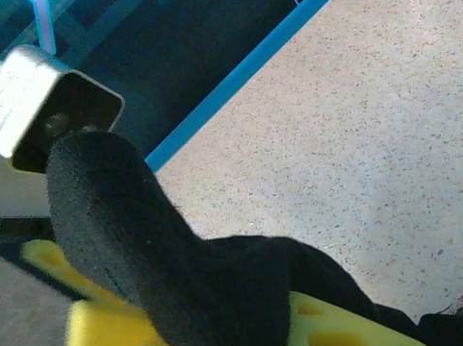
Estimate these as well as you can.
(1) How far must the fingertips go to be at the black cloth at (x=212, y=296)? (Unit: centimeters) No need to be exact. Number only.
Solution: 4
